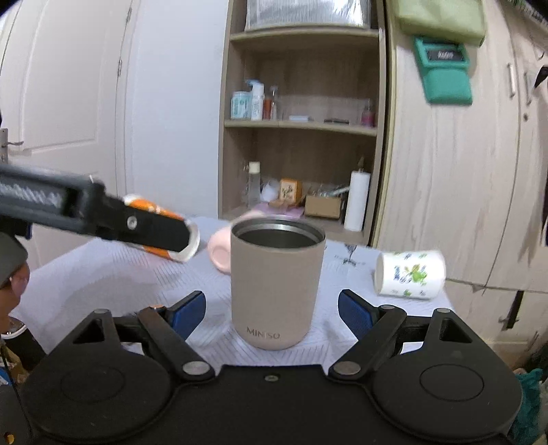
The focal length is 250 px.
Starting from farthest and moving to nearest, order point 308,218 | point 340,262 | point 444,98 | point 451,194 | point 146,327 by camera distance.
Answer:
1. point 308,218
2. point 451,194
3. point 444,98
4. point 340,262
5. point 146,327

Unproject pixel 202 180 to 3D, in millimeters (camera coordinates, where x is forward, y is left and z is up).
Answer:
(1227, 353, 283)

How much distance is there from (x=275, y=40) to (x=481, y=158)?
693 millimetres

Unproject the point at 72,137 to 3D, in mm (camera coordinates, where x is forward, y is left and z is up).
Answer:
(891, 988, 487)

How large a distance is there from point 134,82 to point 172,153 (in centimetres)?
55.1

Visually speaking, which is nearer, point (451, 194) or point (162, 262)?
point (162, 262)

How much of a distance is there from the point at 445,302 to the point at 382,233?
1.182ft

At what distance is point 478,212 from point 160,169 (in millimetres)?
1431

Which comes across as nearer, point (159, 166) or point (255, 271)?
point (255, 271)

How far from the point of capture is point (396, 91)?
1.616 ft

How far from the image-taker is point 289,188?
0.922 metres

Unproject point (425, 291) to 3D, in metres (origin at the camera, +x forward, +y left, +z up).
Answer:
(0.269, -0.188, -0.067)

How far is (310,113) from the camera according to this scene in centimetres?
88.5

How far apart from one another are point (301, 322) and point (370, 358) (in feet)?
0.484

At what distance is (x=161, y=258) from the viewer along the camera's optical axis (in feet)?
1.163

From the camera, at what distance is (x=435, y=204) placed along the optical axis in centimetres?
55.0

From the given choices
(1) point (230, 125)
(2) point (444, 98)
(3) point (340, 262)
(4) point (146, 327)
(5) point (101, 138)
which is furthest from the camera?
(5) point (101, 138)

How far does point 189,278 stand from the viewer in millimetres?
316

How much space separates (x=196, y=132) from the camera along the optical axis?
1147 mm

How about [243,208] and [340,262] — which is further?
[243,208]

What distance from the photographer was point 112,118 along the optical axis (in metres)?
1.111

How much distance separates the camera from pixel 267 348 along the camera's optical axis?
8.21 inches

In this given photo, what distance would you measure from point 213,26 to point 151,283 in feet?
4.169
